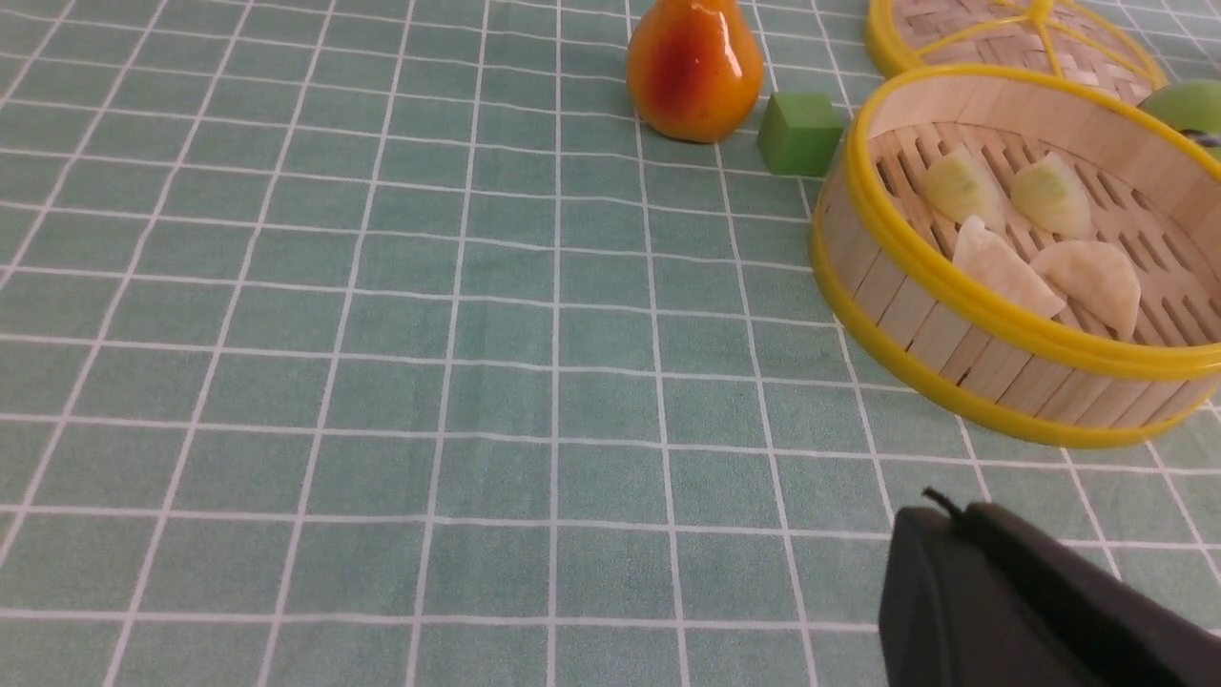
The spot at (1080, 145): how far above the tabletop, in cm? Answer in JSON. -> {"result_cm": 3.4}
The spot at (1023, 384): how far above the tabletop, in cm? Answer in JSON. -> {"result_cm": 3.2}
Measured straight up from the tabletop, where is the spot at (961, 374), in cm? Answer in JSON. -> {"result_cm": 2.1}
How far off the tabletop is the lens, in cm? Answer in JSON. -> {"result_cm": 30.7}
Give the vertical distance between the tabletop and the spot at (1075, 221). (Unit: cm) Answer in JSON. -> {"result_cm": 3.7}
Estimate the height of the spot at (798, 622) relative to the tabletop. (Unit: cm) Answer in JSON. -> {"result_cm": 0.0}
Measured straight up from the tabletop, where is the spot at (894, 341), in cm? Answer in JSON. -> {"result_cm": 1.6}
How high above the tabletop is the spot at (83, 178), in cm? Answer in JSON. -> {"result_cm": 0.0}
